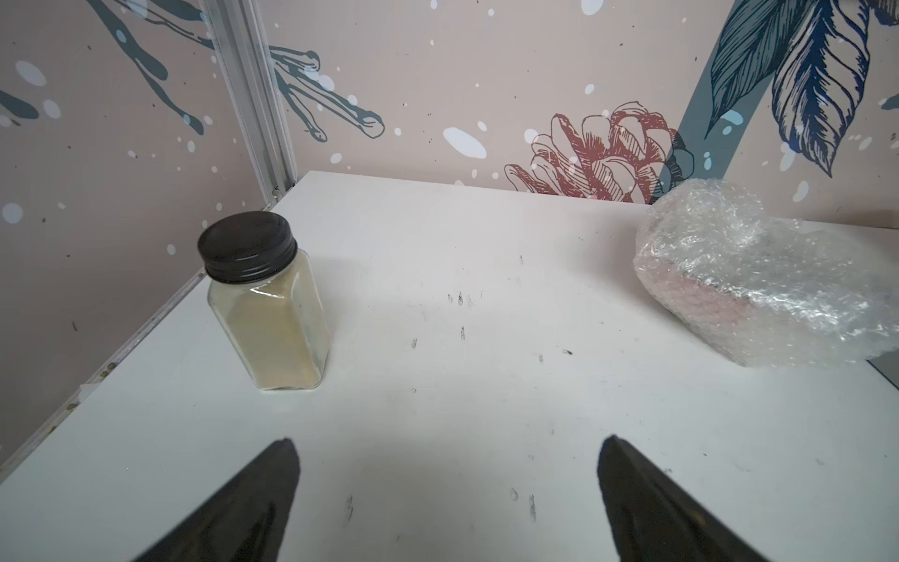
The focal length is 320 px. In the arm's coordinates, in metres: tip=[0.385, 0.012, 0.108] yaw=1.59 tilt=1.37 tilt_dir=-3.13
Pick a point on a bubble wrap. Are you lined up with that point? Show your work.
Bubble wrap: at (788, 297)
Where the gripper would land if lowered straight down: (436, 549)
Offset right in the picture ≈ 0.221 m
Offset up in the picture ≈ 0.107 m
Picture right, in the arm's axes = (cos(yaw), sin(yaw)) = (cos(1.59), sin(1.59)) = (-0.019, 1.000)
Picture up, in the arm's axes = (-sin(yaw), cos(yaw)) = (-1.000, -0.019)
Move = offset right · picture right + offset up · picture up = 0.221 · (-0.019, 1.000) + 0.107 · (-1.000, -0.019) = (-0.111, 0.219) m
New position = tip + move = (0.385, 0.012) + (-0.111, 0.219) = (0.274, 0.231) m
Length of the move = √((-0.111)² + 0.219²) = 0.246 m
Lined up (within 0.02 m)? 0.246 ≥ 0.02, so no
